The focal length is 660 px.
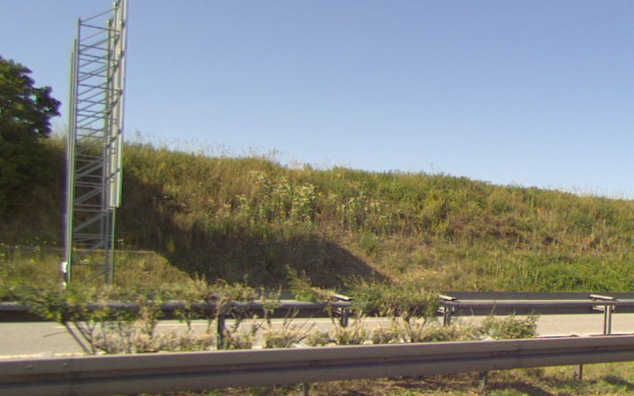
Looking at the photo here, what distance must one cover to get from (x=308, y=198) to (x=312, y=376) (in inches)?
848

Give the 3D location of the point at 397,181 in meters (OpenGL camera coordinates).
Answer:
(3.72, 0.75, -30.43)

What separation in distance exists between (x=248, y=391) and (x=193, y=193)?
19.7 metres

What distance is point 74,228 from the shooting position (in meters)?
23.1

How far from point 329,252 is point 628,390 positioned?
1842cm

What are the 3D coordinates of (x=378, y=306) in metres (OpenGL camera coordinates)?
(0.72, -1.20, -7.57)

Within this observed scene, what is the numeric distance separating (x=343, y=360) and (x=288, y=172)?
74.8ft

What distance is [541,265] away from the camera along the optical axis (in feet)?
90.4

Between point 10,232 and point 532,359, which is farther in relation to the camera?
point 10,232

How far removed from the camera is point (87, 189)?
20734mm

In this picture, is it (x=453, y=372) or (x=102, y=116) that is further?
(x=102, y=116)

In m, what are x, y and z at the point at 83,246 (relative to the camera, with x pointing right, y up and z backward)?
(-6.04, -1.31, -18.93)

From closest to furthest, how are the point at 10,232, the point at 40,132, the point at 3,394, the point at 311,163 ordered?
the point at 3,394, the point at 10,232, the point at 40,132, the point at 311,163

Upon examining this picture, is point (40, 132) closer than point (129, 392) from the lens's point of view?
No

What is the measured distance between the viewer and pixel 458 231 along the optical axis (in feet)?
93.0

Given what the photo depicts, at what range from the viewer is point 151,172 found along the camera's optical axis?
26.0 meters

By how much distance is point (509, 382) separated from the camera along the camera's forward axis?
6.86 meters

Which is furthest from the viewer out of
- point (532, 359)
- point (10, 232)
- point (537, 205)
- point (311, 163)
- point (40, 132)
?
point (537, 205)

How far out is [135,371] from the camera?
5.31m

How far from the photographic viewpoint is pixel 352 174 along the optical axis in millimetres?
30008

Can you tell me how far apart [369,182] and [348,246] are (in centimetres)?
502

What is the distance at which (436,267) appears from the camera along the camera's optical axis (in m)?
26.1

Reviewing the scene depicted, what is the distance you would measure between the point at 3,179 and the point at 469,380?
65.2 feet
